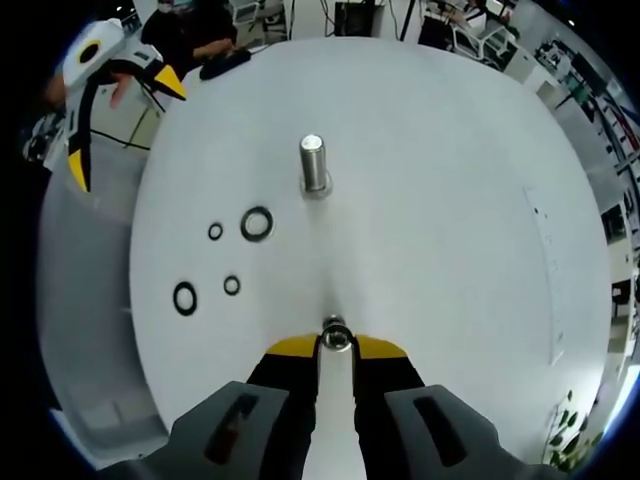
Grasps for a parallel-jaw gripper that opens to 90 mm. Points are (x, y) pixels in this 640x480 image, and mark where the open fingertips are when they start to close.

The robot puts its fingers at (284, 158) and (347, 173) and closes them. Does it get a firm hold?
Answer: Yes

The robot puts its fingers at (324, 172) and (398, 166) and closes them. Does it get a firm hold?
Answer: No

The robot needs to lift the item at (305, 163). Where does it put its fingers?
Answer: [[289, 169], [338, 166]]

